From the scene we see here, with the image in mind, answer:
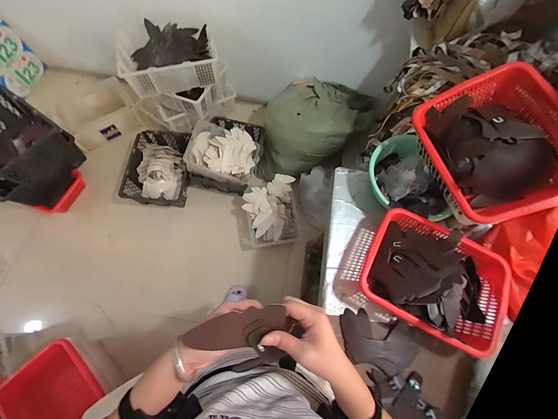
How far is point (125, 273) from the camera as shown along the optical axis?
58.75 inches

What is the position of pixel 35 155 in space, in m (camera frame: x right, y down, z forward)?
(-1.190, -0.263, 1.224)

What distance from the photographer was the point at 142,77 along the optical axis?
1.239m

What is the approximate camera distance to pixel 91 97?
1716 millimetres

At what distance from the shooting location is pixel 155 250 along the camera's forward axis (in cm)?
156.4

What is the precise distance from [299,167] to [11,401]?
5.432 feet

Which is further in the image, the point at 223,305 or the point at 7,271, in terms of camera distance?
the point at 7,271

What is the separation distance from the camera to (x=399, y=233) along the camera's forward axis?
830 millimetres

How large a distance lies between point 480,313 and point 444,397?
0.254 m

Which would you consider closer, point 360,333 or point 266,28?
point 360,333

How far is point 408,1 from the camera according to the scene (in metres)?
1.097

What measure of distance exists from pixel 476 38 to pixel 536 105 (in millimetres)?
461

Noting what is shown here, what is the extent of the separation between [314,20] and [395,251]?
1.501m

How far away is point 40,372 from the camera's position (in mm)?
1043

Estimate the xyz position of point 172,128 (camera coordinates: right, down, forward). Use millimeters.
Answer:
(-697, -531, 1637)

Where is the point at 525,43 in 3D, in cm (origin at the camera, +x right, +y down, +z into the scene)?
(90.6, -61.0, 92.0)

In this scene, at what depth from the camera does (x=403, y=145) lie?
3.007 feet

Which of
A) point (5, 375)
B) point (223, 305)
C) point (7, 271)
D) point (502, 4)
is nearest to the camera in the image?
point (223, 305)

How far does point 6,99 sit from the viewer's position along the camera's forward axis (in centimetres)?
135.3

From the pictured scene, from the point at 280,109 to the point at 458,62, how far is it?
2.917 ft

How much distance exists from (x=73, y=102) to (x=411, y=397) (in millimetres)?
2343

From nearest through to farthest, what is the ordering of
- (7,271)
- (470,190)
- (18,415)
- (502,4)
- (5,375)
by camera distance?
(470,190), (502,4), (18,415), (5,375), (7,271)

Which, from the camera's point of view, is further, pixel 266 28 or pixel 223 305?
pixel 266 28
